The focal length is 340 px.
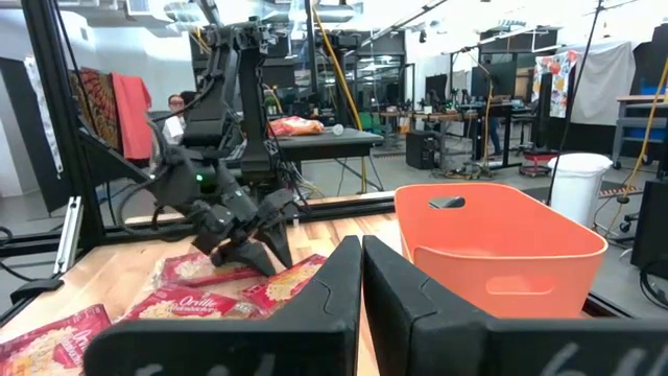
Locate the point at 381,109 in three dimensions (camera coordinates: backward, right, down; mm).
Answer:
(-5263, 768, -1266)

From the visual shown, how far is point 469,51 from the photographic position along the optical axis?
15.568 feet

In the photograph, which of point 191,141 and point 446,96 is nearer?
point 191,141

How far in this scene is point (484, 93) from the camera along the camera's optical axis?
3.876m

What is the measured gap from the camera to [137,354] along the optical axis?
35 mm

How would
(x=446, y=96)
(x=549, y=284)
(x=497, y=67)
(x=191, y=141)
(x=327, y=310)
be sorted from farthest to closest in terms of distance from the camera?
1. (x=446, y=96)
2. (x=497, y=67)
3. (x=191, y=141)
4. (x=549, y=284)
5. (x=327, y=310)

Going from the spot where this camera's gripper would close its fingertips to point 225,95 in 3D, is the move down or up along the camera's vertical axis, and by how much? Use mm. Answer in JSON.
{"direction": "up", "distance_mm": 169}

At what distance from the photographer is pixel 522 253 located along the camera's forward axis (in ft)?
1.562

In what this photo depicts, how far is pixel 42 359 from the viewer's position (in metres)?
0.352

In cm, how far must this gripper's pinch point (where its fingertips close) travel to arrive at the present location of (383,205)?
71.7

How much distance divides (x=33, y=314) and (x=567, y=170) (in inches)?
114.29

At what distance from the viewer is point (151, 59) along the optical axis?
4594 millimetres

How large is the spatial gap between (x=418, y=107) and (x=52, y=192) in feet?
15.920

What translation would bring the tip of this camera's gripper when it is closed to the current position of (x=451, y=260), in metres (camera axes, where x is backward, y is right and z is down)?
(-0.208, 0.102, 0.047)

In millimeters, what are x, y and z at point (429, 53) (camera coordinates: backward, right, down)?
(-5202, 1505, -2113)

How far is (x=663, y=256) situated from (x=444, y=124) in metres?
2.837

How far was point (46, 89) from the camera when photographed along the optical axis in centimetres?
60.2

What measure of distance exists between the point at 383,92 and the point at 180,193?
5.170m

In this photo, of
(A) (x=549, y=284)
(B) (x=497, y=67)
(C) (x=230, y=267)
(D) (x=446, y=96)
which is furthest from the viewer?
(D) (x=446, y=96)

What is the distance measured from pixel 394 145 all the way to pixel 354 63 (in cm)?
139.7

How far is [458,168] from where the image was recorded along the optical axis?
14.469ft

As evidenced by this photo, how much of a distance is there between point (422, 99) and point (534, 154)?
5.675ft

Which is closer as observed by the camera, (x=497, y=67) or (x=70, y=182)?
(x=70, y=182)

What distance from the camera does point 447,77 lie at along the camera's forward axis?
4.855 metres

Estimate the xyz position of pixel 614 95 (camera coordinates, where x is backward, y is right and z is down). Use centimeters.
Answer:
(-375.2, 317.0, -106.5)

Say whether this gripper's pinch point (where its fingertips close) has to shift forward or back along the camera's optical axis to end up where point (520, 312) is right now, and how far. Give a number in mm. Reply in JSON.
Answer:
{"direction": "forward", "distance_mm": 212}

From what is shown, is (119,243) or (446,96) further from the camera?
(446,96)
